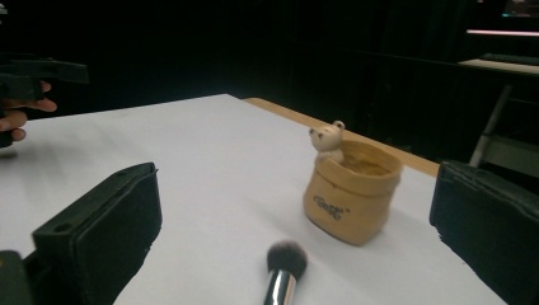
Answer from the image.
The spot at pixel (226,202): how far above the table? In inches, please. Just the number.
0.0
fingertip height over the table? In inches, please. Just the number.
5.2
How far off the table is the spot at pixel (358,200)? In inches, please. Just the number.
2.1
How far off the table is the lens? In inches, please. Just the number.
7.3
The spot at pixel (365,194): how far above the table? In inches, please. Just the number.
2.4
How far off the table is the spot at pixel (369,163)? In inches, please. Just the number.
2.5
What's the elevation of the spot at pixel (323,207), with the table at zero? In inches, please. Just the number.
1.2
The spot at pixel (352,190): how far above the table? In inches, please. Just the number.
2.4
